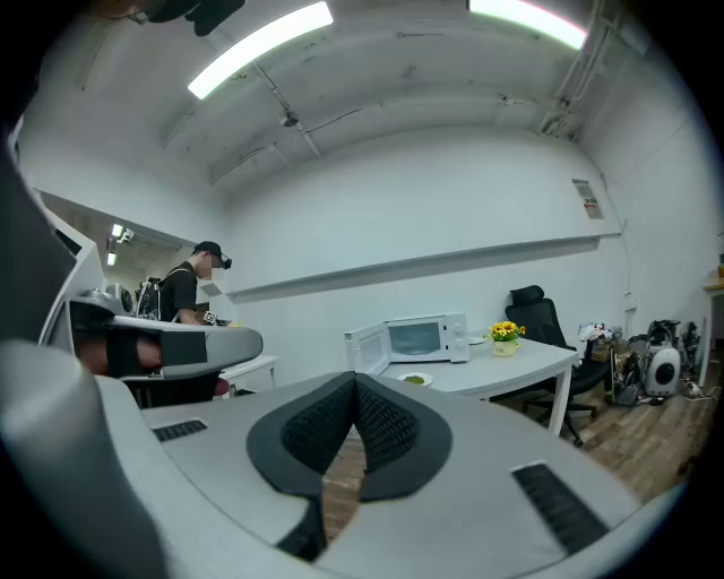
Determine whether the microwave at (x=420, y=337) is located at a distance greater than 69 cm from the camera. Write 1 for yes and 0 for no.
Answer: 1
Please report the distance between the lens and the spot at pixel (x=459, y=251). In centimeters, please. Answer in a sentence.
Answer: The spot at pixel (x=459, y=251) appears at a camera distance of 137.2 cm.
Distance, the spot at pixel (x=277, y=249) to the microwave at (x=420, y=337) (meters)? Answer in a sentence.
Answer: The Euclidean distance from the spot at pixel (x=277, y=249) to the microwave at (x=420, y=337) measures 1.742 m.
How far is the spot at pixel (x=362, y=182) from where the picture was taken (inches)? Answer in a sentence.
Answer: The depth of the spot at pixel (x=362, y=182) is 64.8 in.
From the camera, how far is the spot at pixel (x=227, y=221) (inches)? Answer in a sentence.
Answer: The spot at pixel (x=227, y=221) has a depth from the camera of 86.0 in.
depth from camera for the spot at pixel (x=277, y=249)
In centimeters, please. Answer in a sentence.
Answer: The camera sees the spot at pixel (x=277, y=249) at a depth of 184.0 cm.
